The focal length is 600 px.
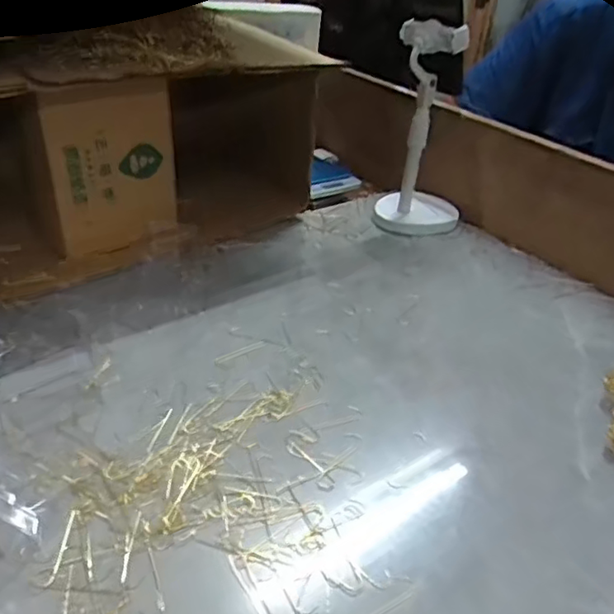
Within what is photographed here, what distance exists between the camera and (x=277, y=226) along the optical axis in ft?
2.84

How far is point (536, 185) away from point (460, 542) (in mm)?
566

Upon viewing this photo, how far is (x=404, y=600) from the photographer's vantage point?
1.276ft

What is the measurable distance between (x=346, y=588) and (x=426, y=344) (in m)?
0.29

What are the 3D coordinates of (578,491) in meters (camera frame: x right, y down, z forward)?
(0.219, 0.148, 0.485)

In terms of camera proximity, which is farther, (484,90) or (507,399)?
(484,90)

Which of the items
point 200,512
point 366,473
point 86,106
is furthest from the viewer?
point 86,106

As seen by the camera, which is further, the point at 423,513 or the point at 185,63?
the point at 185,63

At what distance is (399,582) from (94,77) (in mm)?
492

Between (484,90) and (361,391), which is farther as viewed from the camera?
(484,90)

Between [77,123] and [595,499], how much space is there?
2.008 feet

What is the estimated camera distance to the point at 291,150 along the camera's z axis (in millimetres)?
873

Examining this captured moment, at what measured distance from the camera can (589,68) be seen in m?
1.23

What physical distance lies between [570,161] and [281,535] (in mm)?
599

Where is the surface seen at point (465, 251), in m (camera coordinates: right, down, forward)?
(0.223, -0.078, 0.848)

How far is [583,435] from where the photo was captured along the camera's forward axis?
0.54 metres

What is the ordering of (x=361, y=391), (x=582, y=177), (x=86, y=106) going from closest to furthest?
1. (x=361, y=391)
2. (x=86, y=106)
3. (x=582, y=177)

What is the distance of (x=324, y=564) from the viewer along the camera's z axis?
0.41 m

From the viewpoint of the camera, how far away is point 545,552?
433mm

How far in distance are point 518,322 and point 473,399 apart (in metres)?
0.19

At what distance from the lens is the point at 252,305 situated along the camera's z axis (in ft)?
2.19

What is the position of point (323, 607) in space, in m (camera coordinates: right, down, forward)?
(0.011, 0.190, 0.382)

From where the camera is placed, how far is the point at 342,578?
402 millimetres
